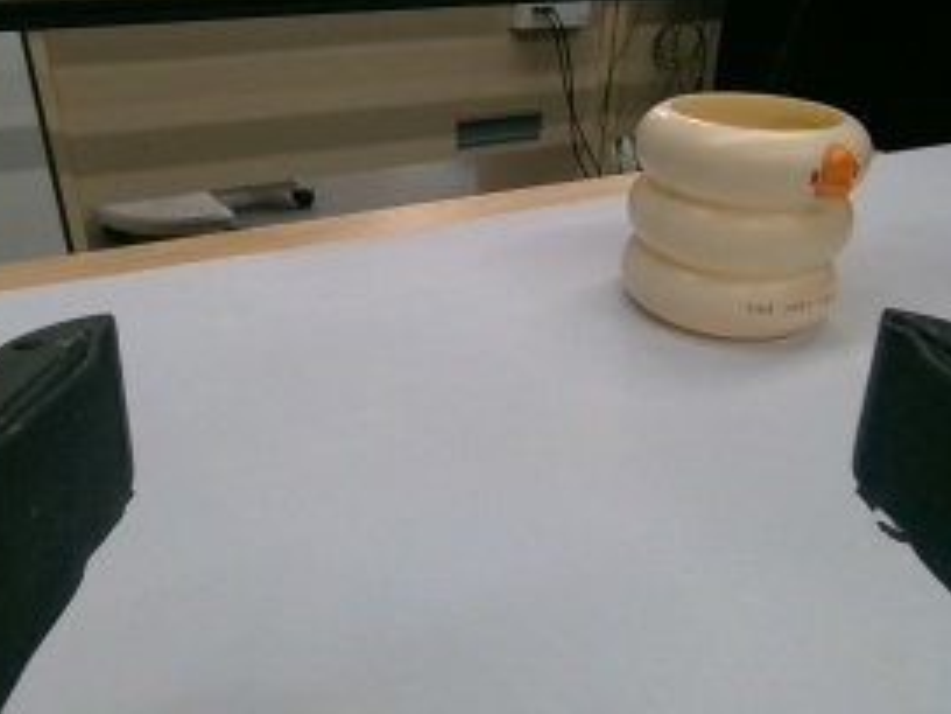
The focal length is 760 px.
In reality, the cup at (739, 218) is 10.0 cm wide.
